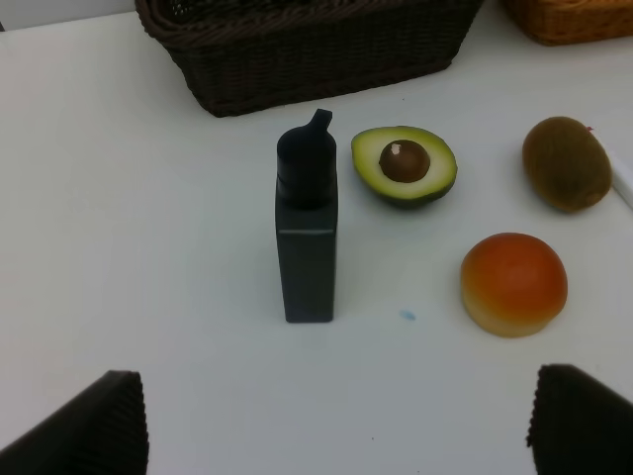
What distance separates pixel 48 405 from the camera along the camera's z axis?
0.390m

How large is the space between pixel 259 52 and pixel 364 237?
0.172m

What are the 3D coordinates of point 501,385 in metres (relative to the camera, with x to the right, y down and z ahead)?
(0.122, 0.099, 0.396)

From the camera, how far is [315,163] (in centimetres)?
29.4

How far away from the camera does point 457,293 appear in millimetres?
441

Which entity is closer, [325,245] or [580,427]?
[580,427]

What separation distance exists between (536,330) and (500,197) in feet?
0.435

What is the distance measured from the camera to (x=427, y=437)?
1.228 ft

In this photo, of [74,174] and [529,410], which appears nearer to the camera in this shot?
[529,410]

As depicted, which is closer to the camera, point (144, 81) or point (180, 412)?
point (180, 412)

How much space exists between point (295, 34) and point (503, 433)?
33.1cm

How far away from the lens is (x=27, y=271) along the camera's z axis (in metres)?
0.457

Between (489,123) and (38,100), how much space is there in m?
0.428

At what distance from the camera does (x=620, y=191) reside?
0.491 meters

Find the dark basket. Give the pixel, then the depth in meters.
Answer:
(316,58), 0.517 meters

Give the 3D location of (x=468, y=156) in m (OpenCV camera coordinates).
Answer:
(0.134, -0.067, 0.527)

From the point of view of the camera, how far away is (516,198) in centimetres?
49.7

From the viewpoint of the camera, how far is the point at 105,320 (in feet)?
1.409
